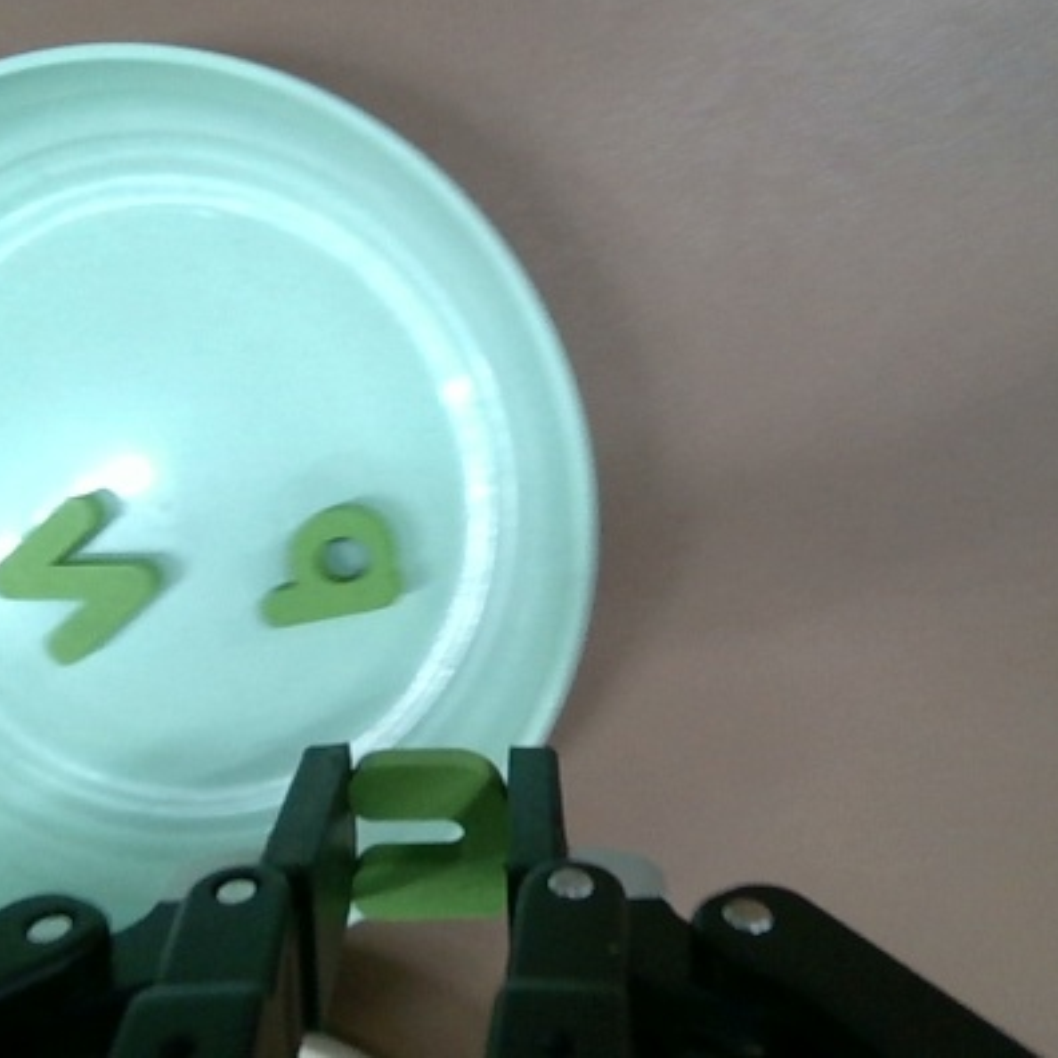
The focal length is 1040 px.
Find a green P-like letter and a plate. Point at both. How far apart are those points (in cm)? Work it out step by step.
Green P-like letter: at (345, 575), depth ≈ 23.6 cm
Plate: at (137, 455), depth ≈ 24.0 cm
Difference in the image plane ≈ 5.6 cm
Depth difference = 24.0 − 23.6 = 0.4 cm
Distance = √(difference in the image plane² + depth difference²) = √(5.6² + 0.4²) = 5.6 cm
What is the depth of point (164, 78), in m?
0.21
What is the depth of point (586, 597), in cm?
21.0
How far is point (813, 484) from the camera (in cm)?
23.4
